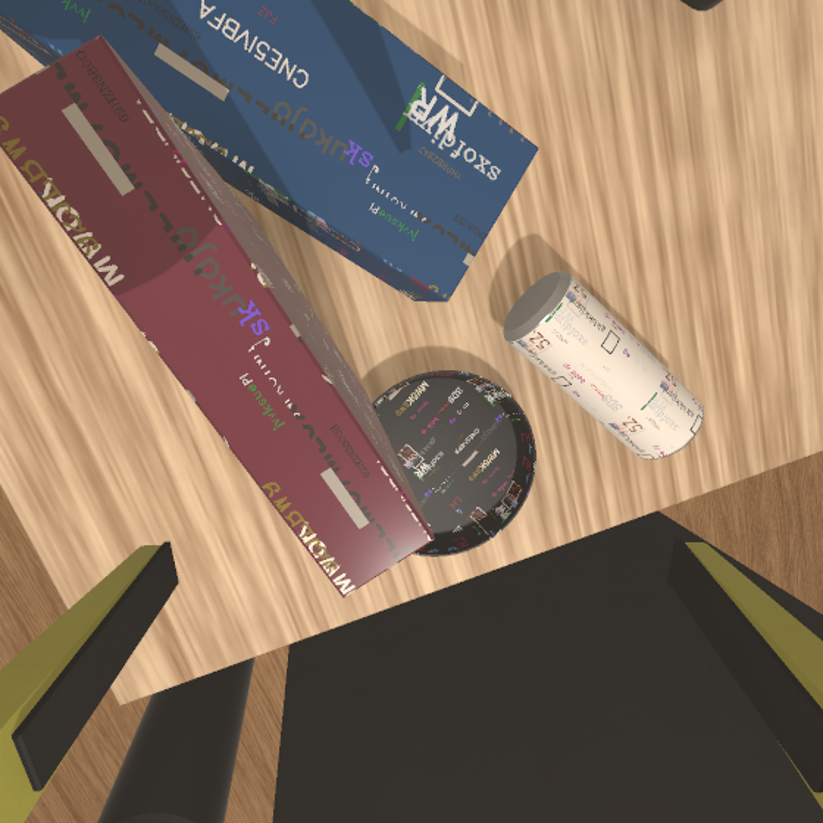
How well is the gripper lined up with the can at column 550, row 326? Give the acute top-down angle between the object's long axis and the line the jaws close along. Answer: 40°
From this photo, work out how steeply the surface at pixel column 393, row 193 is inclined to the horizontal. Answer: 0°
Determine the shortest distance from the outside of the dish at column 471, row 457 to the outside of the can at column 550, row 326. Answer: 0.9 in
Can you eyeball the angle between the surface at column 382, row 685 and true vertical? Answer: 0°
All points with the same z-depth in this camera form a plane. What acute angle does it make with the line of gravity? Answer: 74°
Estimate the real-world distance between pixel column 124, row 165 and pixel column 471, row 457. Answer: 10.9 in
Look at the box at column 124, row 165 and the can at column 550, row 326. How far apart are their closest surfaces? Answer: 3.6 in
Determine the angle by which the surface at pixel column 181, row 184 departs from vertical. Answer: 90°
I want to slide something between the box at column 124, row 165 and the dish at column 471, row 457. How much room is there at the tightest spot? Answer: 0.2 in
